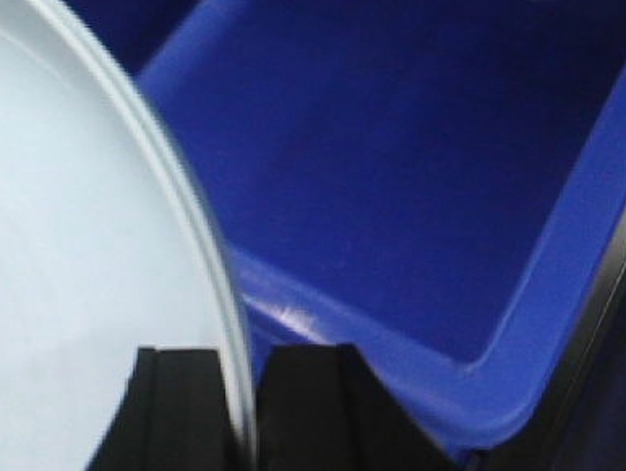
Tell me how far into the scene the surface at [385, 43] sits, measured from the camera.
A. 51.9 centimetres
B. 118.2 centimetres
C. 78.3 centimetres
A.
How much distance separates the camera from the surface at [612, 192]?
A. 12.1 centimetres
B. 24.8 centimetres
B.
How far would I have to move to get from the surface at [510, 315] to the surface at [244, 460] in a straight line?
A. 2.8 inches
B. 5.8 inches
B.
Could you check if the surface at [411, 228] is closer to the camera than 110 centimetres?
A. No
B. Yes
B.
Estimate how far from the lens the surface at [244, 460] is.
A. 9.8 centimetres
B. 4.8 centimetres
A.
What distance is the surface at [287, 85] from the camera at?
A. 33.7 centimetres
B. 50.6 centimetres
B.
